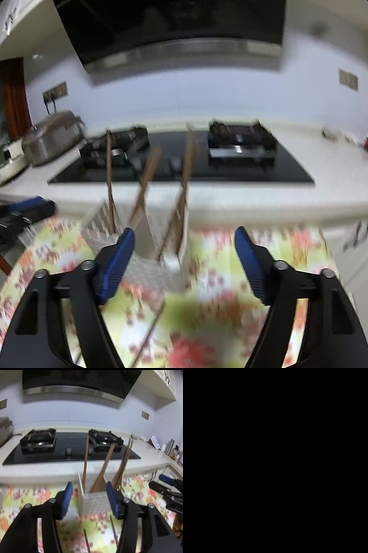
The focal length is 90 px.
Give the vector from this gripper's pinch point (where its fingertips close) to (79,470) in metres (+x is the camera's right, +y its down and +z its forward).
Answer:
(-0.041, -0.002, 0.193)

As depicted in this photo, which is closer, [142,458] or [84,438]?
[142,458]

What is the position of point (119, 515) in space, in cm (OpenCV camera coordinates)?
(2.3, 4.4, 5.9)

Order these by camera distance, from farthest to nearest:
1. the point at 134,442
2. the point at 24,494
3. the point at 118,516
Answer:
the point at 134,442 → the point at 24,494 → the point at 118,516

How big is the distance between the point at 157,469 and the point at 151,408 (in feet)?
3.113

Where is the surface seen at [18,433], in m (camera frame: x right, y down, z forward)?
(-0.693, -0.271, 0.583)

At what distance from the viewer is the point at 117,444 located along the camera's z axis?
23.09 inches

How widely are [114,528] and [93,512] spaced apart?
10.6 centimetres

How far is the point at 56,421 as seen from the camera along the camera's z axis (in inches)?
27.25

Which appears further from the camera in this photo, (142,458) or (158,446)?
(158,446)

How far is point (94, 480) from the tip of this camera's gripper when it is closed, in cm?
14.0

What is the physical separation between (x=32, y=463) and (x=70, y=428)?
0.560 meters

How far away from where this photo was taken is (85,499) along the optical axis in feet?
0.606

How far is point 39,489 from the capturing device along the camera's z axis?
31.5 cm

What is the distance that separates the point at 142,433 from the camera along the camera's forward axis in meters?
1.089

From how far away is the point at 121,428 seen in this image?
947 mm

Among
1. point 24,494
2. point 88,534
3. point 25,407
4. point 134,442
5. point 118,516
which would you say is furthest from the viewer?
point 134,442

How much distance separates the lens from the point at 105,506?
23.8cm

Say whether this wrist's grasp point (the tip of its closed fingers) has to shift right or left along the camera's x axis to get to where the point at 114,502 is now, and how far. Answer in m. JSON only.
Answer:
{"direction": "right", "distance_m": 0.025}

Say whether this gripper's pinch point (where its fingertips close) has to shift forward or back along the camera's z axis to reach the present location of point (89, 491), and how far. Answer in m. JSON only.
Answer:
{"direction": "forward", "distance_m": 0.161}

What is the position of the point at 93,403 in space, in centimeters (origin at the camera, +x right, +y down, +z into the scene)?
(2.1, -55.8, 69.6)

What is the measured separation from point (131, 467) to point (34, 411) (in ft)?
2.859

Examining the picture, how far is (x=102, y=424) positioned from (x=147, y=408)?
2.488ft

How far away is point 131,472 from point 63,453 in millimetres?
361

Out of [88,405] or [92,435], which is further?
[88,405]

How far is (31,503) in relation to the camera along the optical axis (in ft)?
0.817

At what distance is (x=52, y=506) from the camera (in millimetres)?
71
